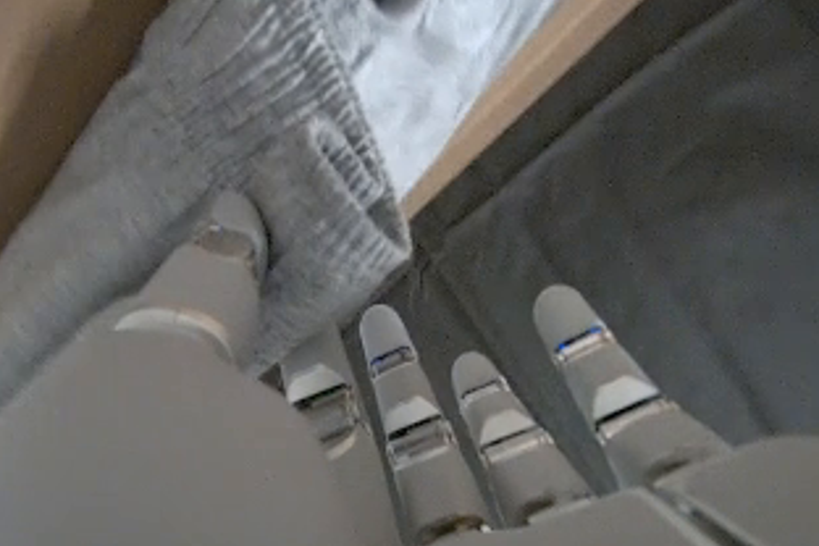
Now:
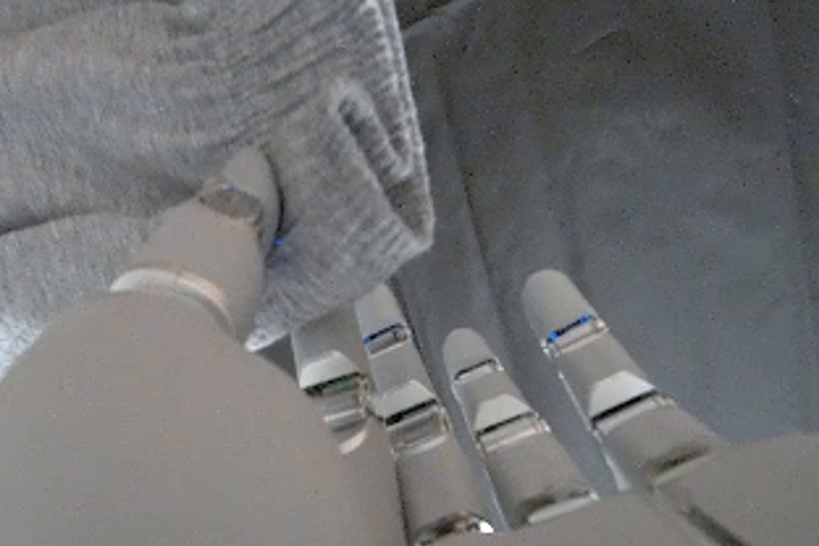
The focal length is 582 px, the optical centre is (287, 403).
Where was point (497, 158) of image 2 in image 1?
[609, 285]
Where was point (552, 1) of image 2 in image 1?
[622, 142]
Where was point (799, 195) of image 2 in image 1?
out of view
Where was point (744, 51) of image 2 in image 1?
out of view
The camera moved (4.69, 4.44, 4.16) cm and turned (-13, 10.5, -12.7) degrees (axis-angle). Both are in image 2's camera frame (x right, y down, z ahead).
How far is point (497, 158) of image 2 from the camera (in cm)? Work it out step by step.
Same point in image 1: (609, 285)
Lens distortion: small, but non-square pixels can throw off triangulation
Depth ≈ 65.7 cm
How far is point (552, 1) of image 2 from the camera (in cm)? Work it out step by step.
Same point in image 1: (622, 142)
Lens distortion: small, but non-square pixels can throw off triangulation
Depth ≈ 59.6 cm
